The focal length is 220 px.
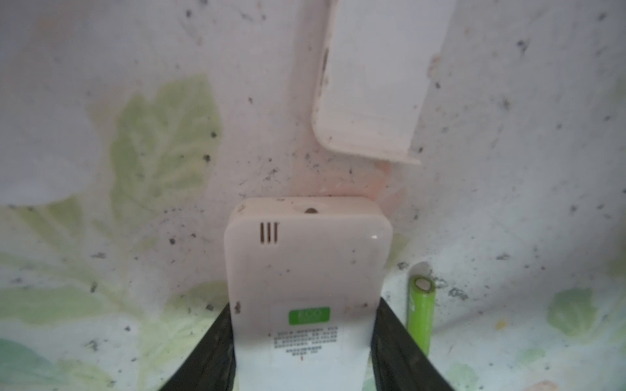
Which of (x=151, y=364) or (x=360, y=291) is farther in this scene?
(x=151, y=364)

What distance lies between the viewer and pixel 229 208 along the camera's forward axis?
77mm

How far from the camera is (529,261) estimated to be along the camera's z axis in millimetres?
107

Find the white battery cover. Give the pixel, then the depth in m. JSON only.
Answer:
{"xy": [375, 80], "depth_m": 0.066}

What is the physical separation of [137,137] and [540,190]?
152 mm

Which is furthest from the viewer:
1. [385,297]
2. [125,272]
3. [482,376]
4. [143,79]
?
[482,376]

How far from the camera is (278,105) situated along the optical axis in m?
0.07

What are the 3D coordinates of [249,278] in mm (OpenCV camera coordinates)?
(-18, 26, 69)

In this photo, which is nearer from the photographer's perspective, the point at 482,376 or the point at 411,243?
the point at 411,243

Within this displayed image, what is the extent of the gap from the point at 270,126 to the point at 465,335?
0.491 feet

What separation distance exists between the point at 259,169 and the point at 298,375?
77mm

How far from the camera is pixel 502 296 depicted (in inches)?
4.52

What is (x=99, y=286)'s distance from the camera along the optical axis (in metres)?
0.08

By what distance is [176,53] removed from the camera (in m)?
0.06

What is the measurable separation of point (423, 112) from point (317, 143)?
0.04 m

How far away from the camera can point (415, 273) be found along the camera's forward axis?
0.10m

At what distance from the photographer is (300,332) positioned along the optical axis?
0.08 m

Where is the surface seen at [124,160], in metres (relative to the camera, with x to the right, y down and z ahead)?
(-0.056, -0.008, 0.068)

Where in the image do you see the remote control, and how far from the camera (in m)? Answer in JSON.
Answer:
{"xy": [308, 271], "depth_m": 0.070}
